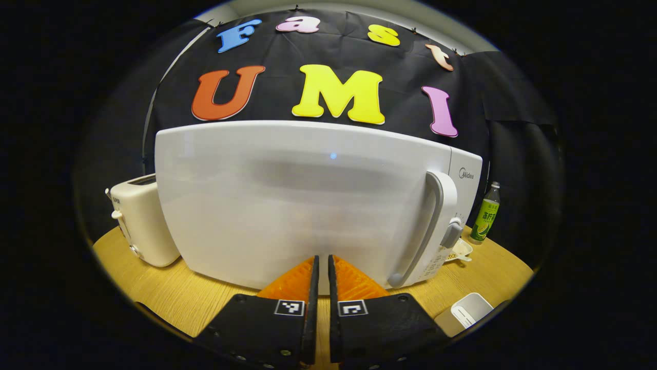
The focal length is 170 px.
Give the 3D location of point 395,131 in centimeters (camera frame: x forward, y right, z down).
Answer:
(55.5, 27.0, -24.1)

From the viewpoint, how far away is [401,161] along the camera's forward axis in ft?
0.425

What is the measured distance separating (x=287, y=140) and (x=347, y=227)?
0.098 meters

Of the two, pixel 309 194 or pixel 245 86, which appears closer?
pixel 309 194

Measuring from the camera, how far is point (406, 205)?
14.2 centimetres

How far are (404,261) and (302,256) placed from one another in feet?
0.399

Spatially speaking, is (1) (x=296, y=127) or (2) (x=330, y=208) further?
(2) (x=330, y=208)

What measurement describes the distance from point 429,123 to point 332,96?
0.416 meters

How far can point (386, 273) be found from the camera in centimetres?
16.7

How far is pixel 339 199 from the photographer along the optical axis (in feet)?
0.442

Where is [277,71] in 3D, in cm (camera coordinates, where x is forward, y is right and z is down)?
(46.8, -18.8, -51.6)

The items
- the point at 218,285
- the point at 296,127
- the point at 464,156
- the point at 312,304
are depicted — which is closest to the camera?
the point at 312,304

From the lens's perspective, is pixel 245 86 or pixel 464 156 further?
pixel 245 86

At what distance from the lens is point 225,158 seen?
0.117m

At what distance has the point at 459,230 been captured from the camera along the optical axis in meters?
0.142

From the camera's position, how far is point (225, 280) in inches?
6.51

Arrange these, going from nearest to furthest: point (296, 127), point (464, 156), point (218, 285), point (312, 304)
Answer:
point (312, 304) → point (296, 127) → point (464, 156) → point (218, 285)

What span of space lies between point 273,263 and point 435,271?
249 mm

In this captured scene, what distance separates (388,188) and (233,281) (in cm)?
23.6

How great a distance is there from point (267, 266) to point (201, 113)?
0.661 meters

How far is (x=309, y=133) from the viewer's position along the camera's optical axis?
118mm

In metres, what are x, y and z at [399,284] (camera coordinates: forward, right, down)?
(0.150, 0.088, 0.133)

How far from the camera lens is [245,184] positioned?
4.93 inches
